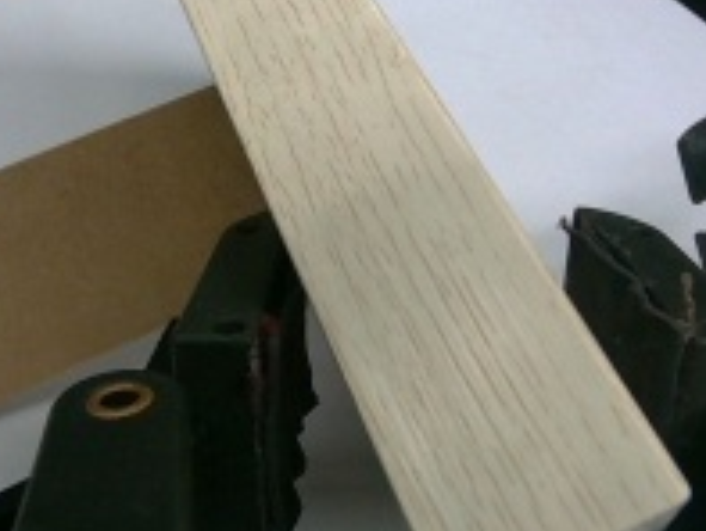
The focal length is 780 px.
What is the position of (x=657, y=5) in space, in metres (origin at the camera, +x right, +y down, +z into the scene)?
(0.188, -0.161, 0.473)

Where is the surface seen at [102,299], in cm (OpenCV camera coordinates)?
(-5.8, 0.8, 18.2)

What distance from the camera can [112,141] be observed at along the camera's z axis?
0.159 metres

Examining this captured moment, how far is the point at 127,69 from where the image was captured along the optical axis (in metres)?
0.346

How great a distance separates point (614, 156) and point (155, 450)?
345 mm

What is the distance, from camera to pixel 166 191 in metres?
0.165

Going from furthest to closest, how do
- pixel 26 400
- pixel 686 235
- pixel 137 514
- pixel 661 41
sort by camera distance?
pixel 661 41, pixel 686 235, pixel 26 400, pixel 137 514

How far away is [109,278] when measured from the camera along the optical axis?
0.586ft

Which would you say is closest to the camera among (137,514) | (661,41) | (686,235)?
(137,514)

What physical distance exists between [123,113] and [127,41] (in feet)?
0.162

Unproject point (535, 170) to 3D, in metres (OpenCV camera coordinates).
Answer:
(0.084, -0.044, 0.356)

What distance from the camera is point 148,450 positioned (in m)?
0.067

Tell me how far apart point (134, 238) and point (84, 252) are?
1.3 cm

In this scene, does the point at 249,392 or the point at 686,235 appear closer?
the point at 249,392

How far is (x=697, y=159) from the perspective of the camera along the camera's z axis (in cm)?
19.8

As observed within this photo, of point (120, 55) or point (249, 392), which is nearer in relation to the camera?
point (249, 392)

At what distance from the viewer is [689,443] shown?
7.7 centimetres

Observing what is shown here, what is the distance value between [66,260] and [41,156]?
26 millimetres

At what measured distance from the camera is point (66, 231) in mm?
174

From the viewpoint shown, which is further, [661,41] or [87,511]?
[661,41]

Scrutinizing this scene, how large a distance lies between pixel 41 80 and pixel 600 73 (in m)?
0.280

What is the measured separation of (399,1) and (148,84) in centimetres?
15.2

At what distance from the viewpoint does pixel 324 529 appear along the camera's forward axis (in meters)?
0.238
